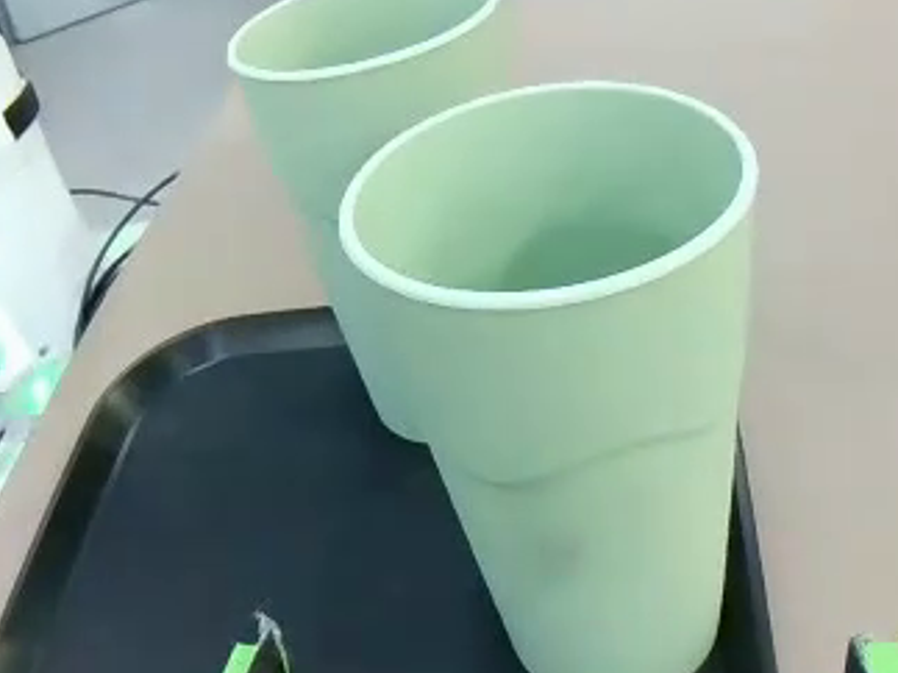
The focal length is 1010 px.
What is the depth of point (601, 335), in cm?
17.7
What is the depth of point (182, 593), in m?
0.339
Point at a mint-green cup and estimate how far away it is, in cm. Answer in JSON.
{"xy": [549, 240], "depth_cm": 25.2}
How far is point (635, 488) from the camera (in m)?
0.213
